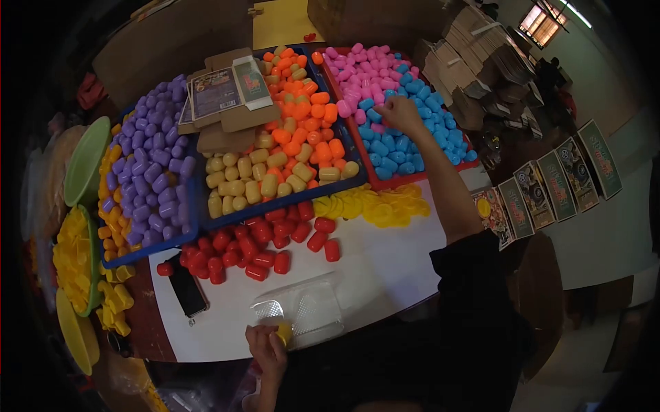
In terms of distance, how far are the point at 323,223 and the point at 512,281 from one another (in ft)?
2.035

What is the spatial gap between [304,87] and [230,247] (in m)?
0.429

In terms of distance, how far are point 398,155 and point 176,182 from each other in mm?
526

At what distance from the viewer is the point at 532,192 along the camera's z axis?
1.307 feet

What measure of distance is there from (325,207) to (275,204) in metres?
0.119

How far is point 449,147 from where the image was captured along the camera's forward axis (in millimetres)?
483

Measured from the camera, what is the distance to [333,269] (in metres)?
0.443

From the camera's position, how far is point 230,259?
1.185 ft

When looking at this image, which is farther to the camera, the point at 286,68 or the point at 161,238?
the point at 286,68

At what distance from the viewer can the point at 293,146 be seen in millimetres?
456

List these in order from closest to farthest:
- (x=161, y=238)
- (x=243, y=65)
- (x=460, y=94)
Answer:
(x=161, y=238), (x=243, y=65), (x=460, y=94)

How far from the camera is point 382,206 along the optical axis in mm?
479

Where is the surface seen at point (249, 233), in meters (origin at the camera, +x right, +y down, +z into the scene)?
(-0.198, 0.059, 0.410)

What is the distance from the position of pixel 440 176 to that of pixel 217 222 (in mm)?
435

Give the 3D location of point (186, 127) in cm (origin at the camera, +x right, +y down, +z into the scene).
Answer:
(-35.3, -17.3, 35.0)

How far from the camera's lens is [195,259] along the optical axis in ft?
1.087

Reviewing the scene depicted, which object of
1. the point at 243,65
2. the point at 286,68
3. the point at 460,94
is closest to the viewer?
the point at 243,65

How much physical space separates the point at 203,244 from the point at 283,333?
0.242 metres

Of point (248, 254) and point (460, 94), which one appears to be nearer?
point (248, 254)

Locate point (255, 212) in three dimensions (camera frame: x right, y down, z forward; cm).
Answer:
(-17.2, 1.4, 38.4)

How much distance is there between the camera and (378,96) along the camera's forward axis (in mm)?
539

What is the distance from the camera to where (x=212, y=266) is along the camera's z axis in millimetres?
346

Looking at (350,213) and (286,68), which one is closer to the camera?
(350,213)
